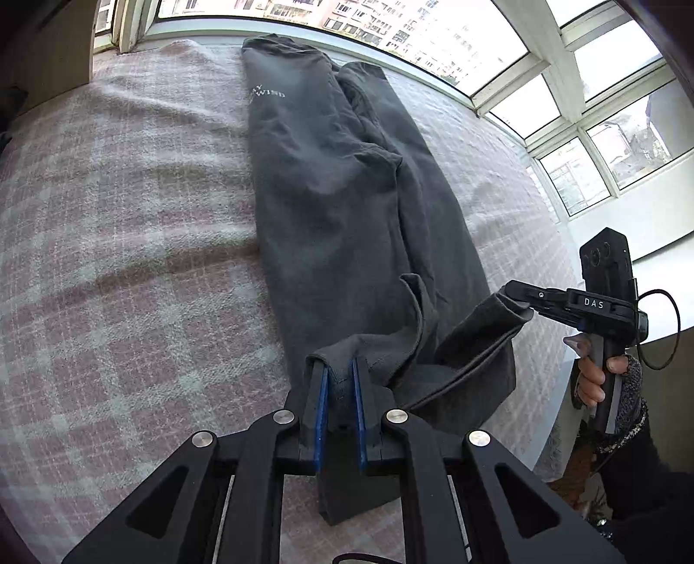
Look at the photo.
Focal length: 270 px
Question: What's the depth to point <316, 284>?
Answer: 14.8 centimeters.

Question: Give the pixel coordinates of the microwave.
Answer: Not visible.

